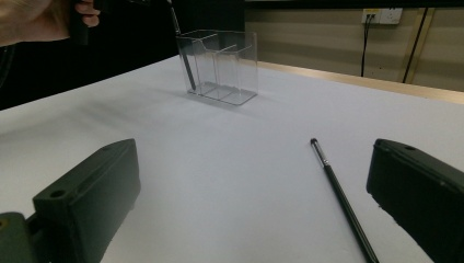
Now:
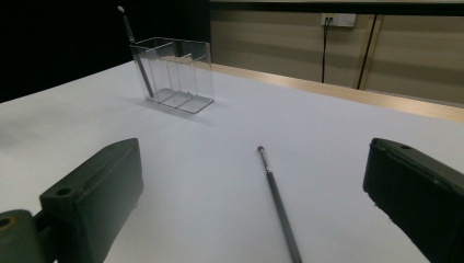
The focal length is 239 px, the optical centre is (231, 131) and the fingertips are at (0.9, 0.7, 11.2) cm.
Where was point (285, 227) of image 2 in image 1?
[354, 224]
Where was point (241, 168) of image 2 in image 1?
[293, 160]
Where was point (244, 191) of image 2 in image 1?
[300, 183]
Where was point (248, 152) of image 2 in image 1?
[300, 145]
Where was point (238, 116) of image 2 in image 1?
[284, 109]
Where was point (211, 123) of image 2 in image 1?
[257, 115]
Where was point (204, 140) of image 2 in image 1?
[250, 132]
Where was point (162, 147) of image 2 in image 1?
[207, 137]
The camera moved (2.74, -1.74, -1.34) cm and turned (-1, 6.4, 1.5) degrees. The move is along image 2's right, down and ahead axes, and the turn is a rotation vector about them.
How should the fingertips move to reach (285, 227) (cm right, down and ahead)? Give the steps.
In image 1: (354, 224)
Lens distortion: small
Corrected for the turn = (354, 224) rotated by (1, -6.4, -1.5) degrees = (323, 212)
Shift in x = 323 − 285 = 38 px
Pixels from centre = 323 − 231 = 92 px
Depth = (focal length × move right − pixels from centre × move ahead) / shift = (239 × 2.74 − 92 × (-1.34)) / 38 = (654.86 − (-123.28)) / 38 = 778.14 / 38 = 20.5 cm
Right of the camera = (x − centre x) × depth / focal length = (285 − 231) × 20.5 / 239 = 4.6 cm
Down from the camera = (y − centre y) × depth / focal length = (227 − 131) × 20.5 / 239 = 8.2 cm
From the fingertips = (right, down, depth) − fingertips = (4.6, 8.2, 20.5) − (0.9, 0.7, 11.2) = (3.7, 7.5, 9.3) cm
Between the fingers? no
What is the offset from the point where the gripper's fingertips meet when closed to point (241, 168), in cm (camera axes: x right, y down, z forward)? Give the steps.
In image 1: (293, 160)
Lens distortion: small
Corrected for the turn = (293, 160) rotated by (1, -6.4, -1.5) degrees = (266, 154)
Shift in x = 266 − 241 = 25 px
Pixels from centre = 266 − 231 = 35 px
Depth = (focal length × move right − pixels from centre × move ahead) / shift = (239 × 2.74 − 35 × (-1.34)) / 25 = (654.86 − (-46.9)) / 25 = 701.76 / 25 = 28.1 cm
Right of the camera = (x − centre x) × depth / focal length = (241 − 231) × 28.1 / 239 = 1.2 cm
Down from the camera = (y − centre y) × depth / focal length = (168 − 131) × 28.1 / 239 = 4.4 cm
From the fingertips = (right, down, depth) − fingertips = (1.2, 4.4, 28.1) − (0.9, 0.7, 11.2) = (0.3, 3.7, 16.9) cm
Between the fingers? no
